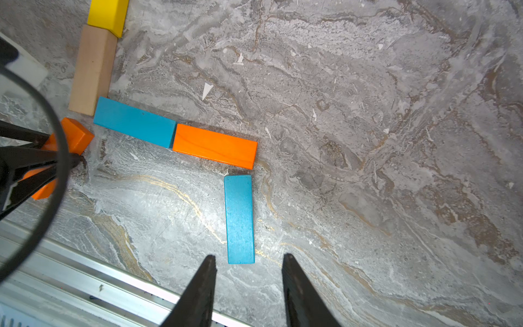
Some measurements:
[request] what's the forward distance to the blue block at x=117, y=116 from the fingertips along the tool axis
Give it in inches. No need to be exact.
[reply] It's 6 inches.
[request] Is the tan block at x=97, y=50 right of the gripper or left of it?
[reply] Confirmed: left.
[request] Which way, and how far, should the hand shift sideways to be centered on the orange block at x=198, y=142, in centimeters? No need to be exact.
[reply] Just about 6 centimeters left.
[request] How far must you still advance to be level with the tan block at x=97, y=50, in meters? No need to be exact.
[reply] Approximately 0.17 meters.
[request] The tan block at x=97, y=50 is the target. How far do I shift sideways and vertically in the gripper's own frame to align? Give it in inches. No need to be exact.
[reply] You'd move 7 inches left and 4 inches up.
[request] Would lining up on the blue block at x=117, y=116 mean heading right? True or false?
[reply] false
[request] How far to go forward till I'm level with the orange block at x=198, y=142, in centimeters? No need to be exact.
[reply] Roughly 13 centimeters ahead of the tips.
